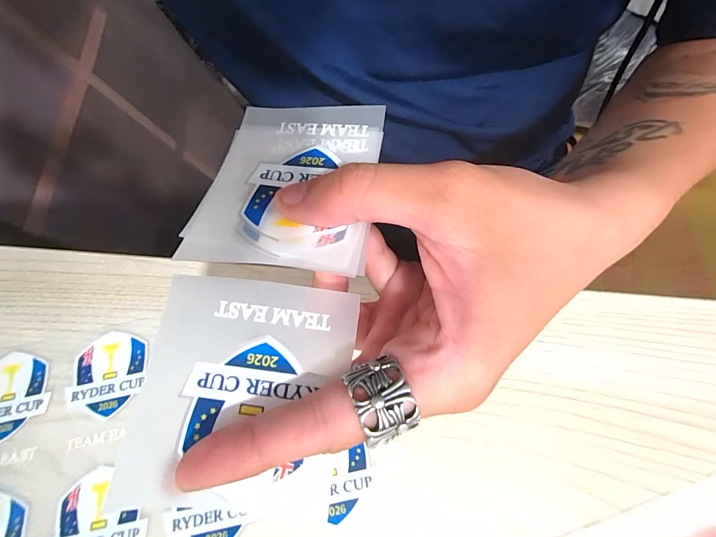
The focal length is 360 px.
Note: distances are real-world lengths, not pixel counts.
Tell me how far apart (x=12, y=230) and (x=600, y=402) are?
2.228ft

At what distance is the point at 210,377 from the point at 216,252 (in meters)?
0.042

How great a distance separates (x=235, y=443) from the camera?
0.320 feet

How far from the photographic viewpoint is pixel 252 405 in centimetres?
11.4

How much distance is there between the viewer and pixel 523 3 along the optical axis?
0.190 meters

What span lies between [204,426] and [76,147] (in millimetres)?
668

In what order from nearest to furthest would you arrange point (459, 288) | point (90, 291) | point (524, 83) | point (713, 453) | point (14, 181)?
point (459, 288) < point (713, 453) < point (90, 291) < point (524, 83) < point (14, 181)

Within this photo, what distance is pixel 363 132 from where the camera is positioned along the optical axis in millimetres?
143

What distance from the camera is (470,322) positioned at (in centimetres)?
10.5

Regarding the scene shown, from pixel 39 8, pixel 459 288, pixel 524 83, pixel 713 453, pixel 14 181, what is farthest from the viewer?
pixel 39 8

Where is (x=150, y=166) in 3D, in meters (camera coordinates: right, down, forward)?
(-0.411, -0.203, 0.710)

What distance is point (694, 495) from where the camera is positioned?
159mm

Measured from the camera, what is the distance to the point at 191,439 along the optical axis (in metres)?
0.111

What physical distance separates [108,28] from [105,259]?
0.691 meters

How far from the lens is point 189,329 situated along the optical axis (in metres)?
0.122

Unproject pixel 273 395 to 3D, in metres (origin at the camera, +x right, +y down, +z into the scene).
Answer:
(-0.027, 0.041, 0.115)

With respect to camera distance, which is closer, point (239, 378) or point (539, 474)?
point (239, 378)

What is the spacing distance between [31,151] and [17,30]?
0.178 m

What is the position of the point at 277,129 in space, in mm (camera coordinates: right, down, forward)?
(-34, -59, 152)

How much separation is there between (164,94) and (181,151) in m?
0.121

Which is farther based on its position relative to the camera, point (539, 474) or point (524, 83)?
point (524, 83)

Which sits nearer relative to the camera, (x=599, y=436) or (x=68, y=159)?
(x=599, y=436)

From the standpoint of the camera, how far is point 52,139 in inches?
21.53
